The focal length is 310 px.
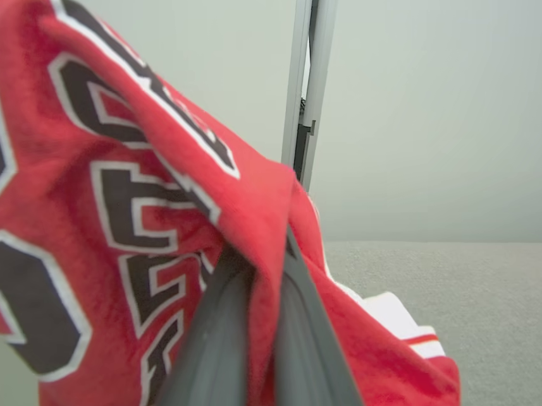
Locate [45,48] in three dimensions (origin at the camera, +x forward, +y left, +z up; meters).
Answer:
(0.063, 0.049, 0.034)

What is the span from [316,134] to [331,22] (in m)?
0.223

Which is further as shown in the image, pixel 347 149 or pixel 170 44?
pixel 347 149

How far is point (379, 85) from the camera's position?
2.164 ft

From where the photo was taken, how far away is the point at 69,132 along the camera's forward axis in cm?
6.9

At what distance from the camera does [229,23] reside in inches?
22.36

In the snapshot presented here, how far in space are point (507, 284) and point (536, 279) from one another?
0.055 m

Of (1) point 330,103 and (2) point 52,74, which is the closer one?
(2) point 52,74

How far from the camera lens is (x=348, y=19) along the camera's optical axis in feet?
1.952

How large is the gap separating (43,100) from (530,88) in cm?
95.9

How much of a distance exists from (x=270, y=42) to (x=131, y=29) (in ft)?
0.848

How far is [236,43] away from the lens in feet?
1.921

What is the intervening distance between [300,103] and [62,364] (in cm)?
64.5

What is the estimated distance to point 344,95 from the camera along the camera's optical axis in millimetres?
659

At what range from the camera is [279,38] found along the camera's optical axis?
0.594 meters

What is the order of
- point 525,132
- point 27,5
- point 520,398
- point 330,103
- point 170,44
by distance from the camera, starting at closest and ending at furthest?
1. point 27,5
2. point 520,398
3. point 170,44
4. point 330,103
5. point 525,132

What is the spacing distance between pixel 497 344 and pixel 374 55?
1.813ft

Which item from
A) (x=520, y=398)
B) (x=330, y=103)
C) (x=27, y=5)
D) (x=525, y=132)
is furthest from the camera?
(x=525, y=132)

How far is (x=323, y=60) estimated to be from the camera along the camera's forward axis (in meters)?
0.621

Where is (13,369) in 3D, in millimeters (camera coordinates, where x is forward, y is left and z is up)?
(608, 531, -344)

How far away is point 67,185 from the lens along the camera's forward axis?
0.073 meters

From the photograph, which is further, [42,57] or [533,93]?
[533,93]

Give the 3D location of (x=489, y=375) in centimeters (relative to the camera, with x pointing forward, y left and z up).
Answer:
(27.4, -19.4, -15.4)
